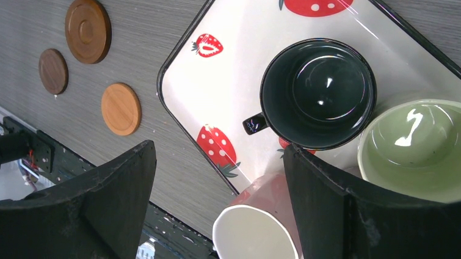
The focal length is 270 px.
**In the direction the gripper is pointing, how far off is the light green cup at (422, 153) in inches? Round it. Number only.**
2

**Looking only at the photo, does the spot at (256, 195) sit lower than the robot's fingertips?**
yes

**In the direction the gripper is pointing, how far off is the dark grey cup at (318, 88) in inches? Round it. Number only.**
5

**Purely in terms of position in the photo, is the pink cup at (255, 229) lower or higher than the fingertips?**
lower

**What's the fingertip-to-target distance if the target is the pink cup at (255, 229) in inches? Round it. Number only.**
5

